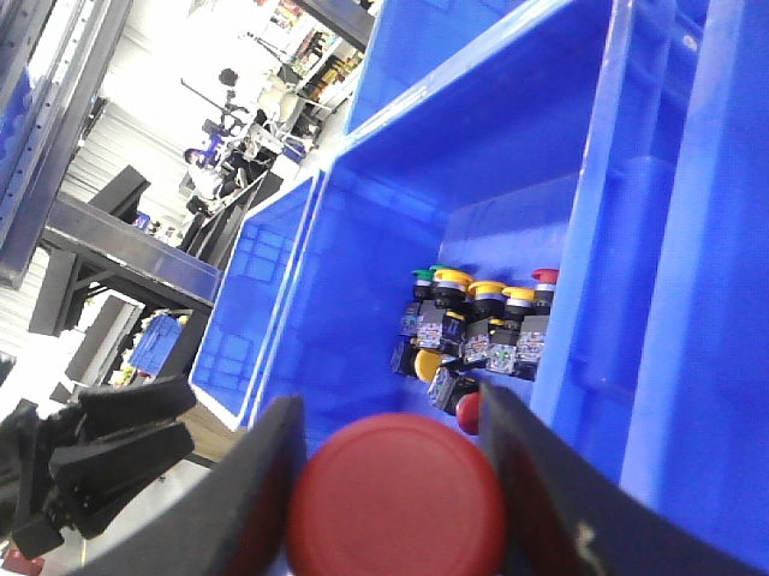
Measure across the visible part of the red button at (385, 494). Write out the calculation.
True size ≈ 3.2 cm
Opposite edges: (293, 494), (501, 494)
Size in the image = 501 − 293 = 208 px
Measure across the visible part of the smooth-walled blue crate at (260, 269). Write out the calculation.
True size ≈ 32.0 cm
Opposite edges: (214, 411), (282, 194)
Size in the image = √((282 − 214)² + (411 − 194)²) = 227 px
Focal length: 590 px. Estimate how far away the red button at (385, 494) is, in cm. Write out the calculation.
Depth = focal length × true size / size in the image = 590 × 3.2 / 208 = 9.1 cm
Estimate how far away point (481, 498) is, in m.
0.089
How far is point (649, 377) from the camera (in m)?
0.194
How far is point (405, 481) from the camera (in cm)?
9.1
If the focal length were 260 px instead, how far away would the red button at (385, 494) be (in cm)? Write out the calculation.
Depth = focal length × true size / size in the image = 260 × 3.2 / 208 = 4.0 cm
